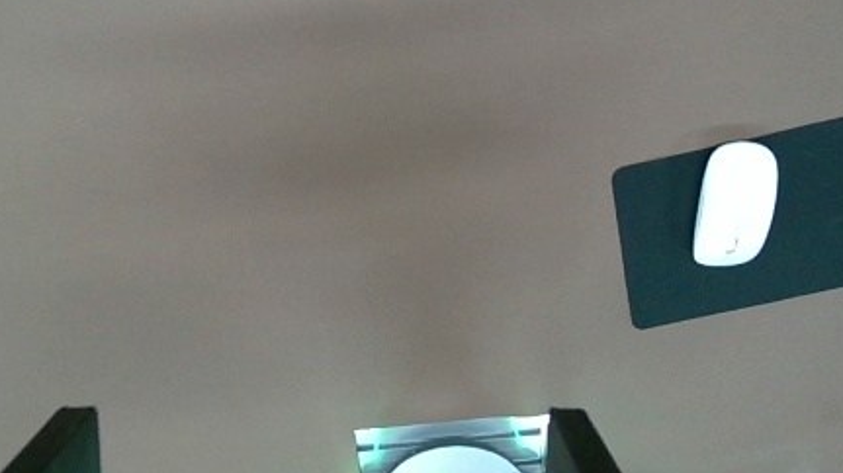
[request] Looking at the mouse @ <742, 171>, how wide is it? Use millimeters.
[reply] Approx. 61 millimeters
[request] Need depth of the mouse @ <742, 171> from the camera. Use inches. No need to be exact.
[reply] Approx. 23 inches
